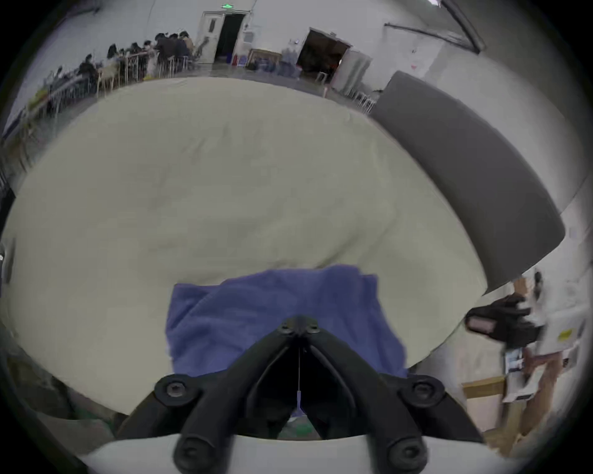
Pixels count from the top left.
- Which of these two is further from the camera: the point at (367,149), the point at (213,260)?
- The point at (367,149).
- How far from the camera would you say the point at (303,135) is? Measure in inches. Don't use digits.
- Twenty-one inches.
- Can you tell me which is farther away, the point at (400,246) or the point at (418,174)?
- The point at (418,174).
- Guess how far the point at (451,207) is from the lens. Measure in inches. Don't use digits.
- Twenty-seven inches.
